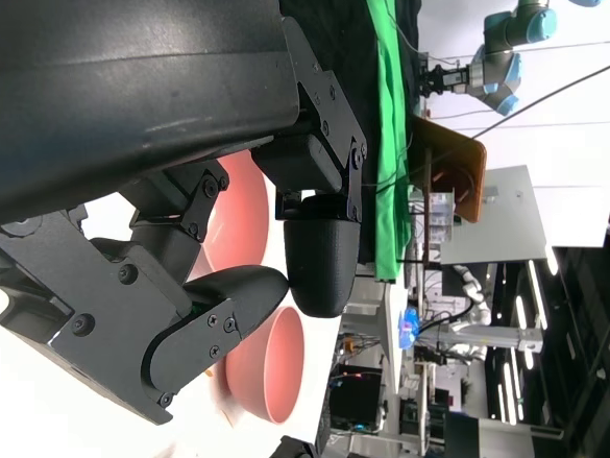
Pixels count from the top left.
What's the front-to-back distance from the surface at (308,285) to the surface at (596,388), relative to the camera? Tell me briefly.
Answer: Roughly 411.3 cm farther from the camera.
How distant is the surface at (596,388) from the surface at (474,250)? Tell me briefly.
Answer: About 401.7 cm, straight-line.
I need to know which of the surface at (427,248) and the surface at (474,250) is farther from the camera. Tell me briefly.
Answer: the surface at (474,250)
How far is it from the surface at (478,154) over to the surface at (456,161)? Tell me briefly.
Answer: Close to 7.0 cm.
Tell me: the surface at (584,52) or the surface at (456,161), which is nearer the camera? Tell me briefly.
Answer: The closer one is the surface at (456,161).
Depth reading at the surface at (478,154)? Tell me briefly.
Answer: 111.5 cm from the camera.
